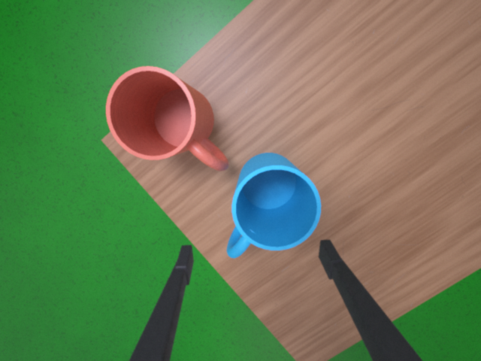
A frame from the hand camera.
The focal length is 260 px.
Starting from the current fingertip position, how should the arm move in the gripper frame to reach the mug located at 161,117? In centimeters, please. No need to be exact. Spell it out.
Nine centimetres left, four centimetres up, eighteen centimetres forward.
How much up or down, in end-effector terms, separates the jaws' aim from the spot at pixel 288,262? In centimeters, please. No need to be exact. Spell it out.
Twelve centimetres down.
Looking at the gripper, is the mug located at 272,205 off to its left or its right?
Right.
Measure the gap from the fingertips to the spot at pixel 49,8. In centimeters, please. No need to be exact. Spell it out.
Thirty-three centimetres.
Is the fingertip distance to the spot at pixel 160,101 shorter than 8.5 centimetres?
No.
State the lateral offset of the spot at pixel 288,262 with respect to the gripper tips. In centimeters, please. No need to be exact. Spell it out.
Five centimetres right.
